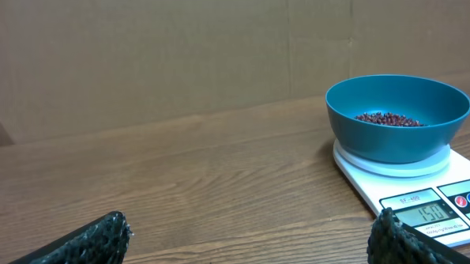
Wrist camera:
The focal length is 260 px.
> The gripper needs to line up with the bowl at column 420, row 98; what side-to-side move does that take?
Just about 244 mm right.
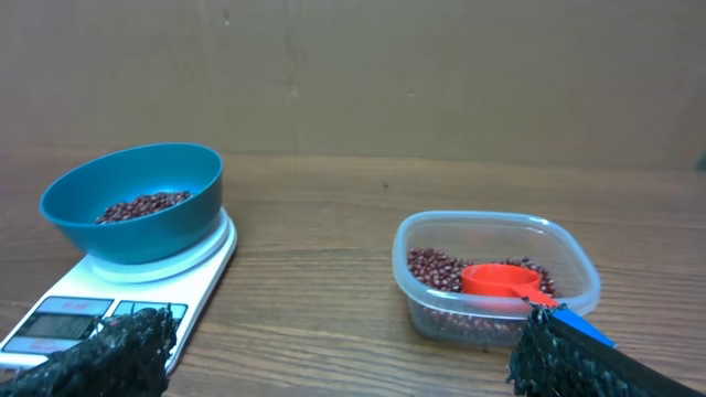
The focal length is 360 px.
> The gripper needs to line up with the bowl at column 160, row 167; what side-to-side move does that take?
Just about 235 mm left.
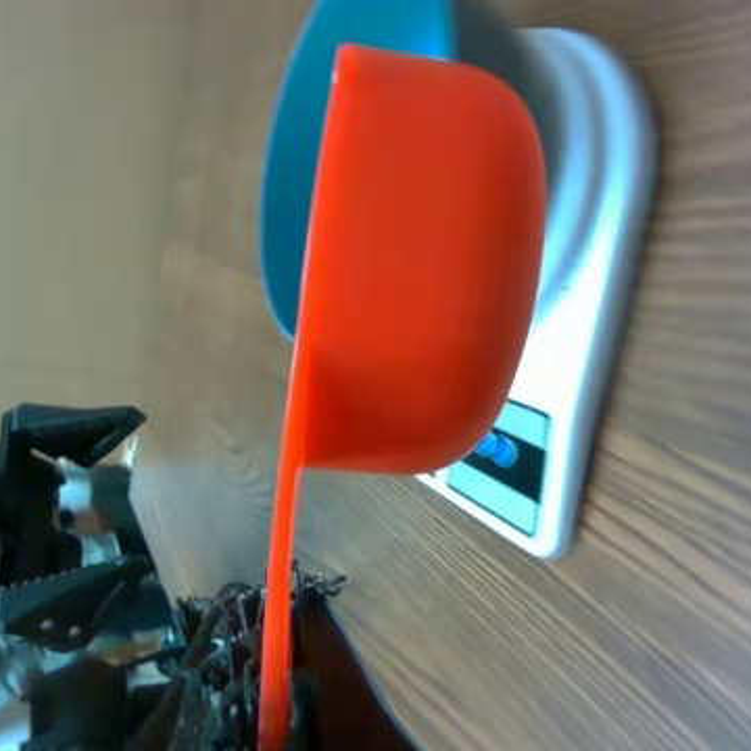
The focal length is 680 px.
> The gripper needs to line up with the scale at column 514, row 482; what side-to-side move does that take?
Just about 97 mm right.
